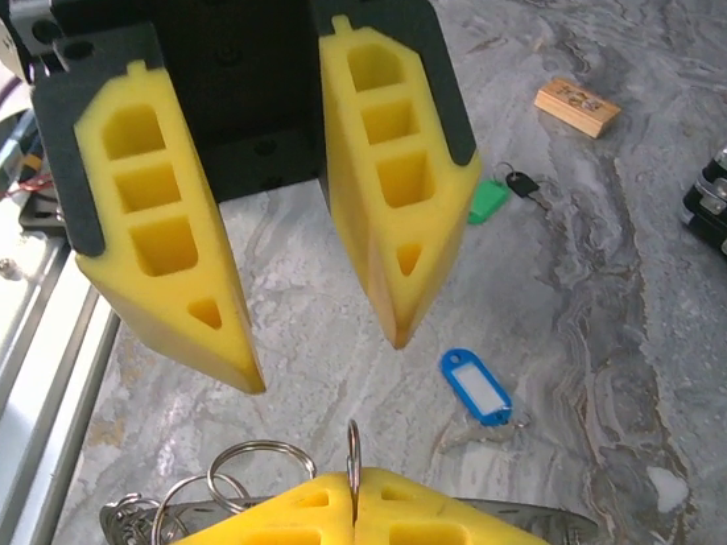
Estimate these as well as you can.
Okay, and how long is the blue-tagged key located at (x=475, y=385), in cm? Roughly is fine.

5 centimetres

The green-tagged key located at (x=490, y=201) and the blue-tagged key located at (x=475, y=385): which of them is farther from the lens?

The green-tagged key

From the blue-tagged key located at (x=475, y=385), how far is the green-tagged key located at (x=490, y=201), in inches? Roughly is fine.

6 inches

